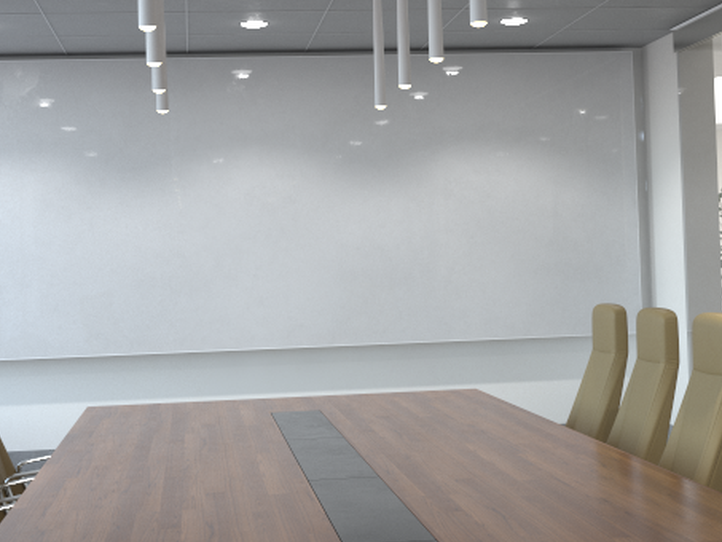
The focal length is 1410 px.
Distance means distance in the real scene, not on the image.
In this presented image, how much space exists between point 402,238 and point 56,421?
10.8 ft

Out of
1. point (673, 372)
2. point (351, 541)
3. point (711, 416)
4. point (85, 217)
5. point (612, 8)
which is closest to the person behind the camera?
point (351, 541)

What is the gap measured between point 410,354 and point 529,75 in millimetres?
2628

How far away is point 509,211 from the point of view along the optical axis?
39.9 ft

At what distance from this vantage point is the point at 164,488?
5.08m

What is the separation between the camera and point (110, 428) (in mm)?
7091

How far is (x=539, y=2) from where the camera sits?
1011 cm

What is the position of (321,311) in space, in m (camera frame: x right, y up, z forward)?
(-0.34, -0.34, 11.97)

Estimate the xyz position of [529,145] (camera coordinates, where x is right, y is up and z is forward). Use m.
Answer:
(1.46, 1.08, 12.18)

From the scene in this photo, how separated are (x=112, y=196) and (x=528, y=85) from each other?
145 inches

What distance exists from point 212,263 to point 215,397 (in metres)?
1.16

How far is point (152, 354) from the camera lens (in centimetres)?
1201

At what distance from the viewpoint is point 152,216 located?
1180cm

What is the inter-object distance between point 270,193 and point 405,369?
1.93 meters

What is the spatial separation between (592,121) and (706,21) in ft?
5.70

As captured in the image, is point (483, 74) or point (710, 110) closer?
point (710, 110)

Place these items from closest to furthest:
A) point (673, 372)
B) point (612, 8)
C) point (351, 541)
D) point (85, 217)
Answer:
1. point (351, 541)
2. point (673, 372)
3. point (612, 8)
4. point (85, 217)

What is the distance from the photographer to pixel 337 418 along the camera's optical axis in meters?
7.16

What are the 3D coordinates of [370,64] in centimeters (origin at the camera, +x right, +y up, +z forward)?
(8, 176, 1202)

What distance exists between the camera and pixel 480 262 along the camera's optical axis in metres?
12.1

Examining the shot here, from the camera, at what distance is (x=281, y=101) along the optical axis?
11.9 meters

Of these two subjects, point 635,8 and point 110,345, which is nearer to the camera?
point 635,8

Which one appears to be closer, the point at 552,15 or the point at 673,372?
the point at 673,372
